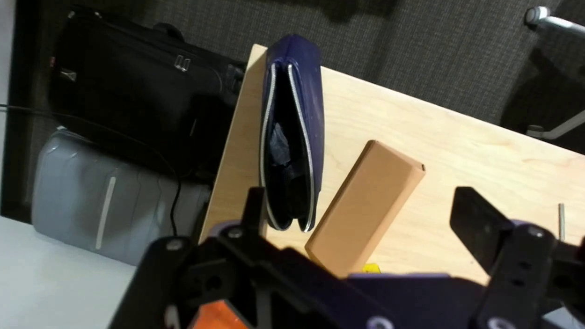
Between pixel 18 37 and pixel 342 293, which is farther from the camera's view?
pixel 18 37

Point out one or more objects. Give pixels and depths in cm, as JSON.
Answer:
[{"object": "purse", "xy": [295, 132], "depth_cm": 29.7}]

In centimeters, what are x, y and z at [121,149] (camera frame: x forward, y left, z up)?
(102.3, 50.7, 4.6)

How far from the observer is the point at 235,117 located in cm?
40.7

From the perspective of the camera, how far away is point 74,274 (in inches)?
41.70

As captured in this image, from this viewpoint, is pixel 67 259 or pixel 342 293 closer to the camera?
pixel 342 293

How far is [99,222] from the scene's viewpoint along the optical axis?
1.07 metres

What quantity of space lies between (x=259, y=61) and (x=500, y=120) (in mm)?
1031

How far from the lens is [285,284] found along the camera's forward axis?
84mm

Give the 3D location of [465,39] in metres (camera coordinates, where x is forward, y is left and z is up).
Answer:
(1.060, -0.536, 0.388)

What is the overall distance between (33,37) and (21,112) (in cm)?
25.1

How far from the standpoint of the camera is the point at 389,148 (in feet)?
1.29

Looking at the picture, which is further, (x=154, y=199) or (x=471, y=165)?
(x=154, y=199)

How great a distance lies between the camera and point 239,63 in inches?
39.42

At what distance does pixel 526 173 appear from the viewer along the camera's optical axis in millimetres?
417

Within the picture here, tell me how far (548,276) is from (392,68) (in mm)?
1093

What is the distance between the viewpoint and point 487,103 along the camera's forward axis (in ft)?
3.66

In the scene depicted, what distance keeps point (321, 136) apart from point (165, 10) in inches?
38.40
